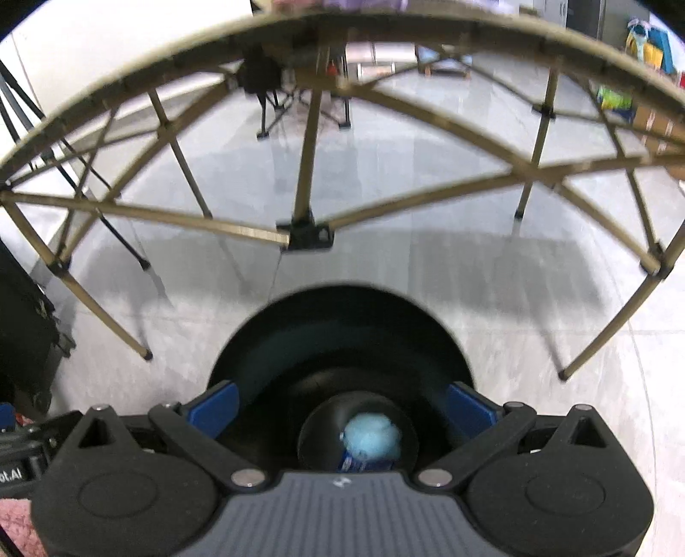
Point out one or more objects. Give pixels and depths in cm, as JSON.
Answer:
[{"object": "small blue wrapper", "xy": [349, 462], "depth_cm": 42.2}, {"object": "crumpled light blue wad", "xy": [372, 436], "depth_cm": 42.8}, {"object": "black round trash bin", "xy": [342, 325], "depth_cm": 33.0}]

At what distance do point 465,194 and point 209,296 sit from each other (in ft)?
1.91

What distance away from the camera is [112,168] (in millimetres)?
1197

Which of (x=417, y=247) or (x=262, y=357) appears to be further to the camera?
(x=417, y=247)

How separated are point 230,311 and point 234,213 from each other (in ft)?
1.06

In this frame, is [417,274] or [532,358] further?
[417,274]

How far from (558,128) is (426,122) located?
1416 mm

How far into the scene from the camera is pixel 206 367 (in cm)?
56.1

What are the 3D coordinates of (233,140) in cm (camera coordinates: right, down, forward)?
(-43.6, -66.2, 106.9)

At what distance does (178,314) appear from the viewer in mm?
636

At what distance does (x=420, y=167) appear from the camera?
2.733 ft

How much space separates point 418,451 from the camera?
440 mm

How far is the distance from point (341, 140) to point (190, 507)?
3.600 feet

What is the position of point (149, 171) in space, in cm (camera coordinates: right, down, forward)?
(-81.7, -57.8, 106.0)

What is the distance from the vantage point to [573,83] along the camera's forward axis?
1.56 m

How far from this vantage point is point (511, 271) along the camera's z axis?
612 millimetres

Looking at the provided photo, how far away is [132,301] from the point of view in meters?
0.67

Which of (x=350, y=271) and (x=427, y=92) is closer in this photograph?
(x=350, y=271)
